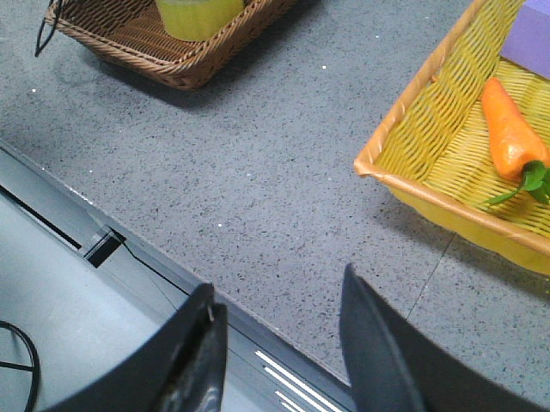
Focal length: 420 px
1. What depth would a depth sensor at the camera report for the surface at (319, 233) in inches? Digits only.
14.6
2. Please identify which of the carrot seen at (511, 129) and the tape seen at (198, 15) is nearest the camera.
carrot
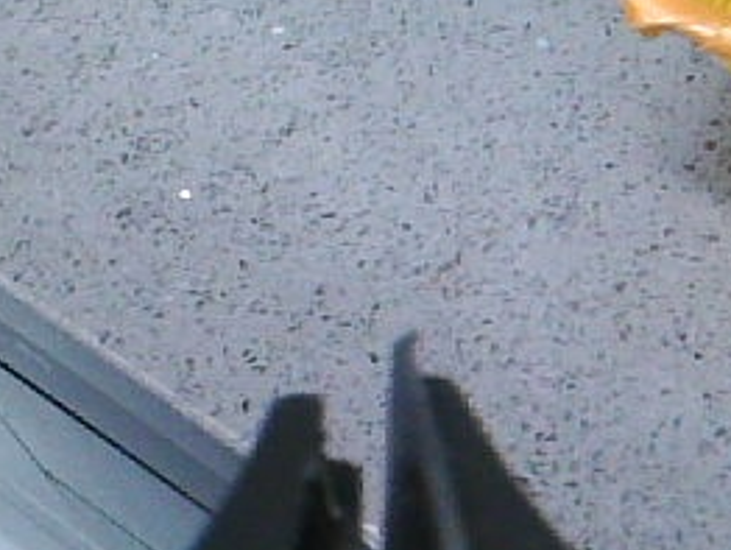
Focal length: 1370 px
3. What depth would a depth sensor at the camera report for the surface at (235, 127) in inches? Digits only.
15.6
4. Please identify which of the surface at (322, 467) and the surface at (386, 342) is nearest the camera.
surface at (322, 467)
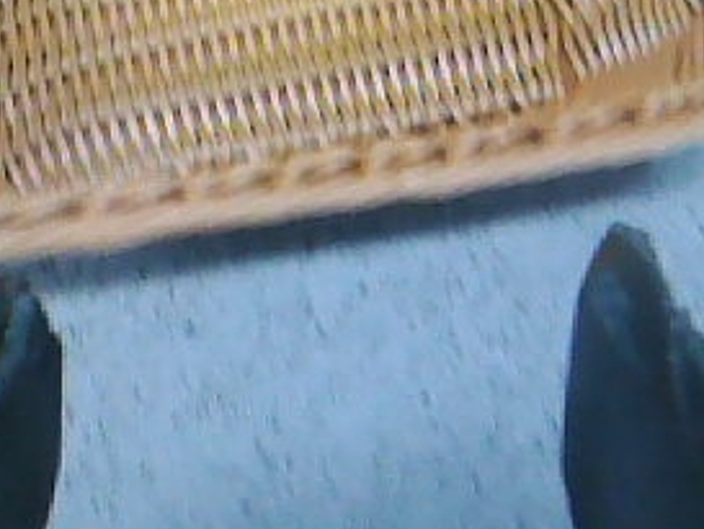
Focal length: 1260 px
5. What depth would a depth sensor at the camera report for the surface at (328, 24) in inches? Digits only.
14.9
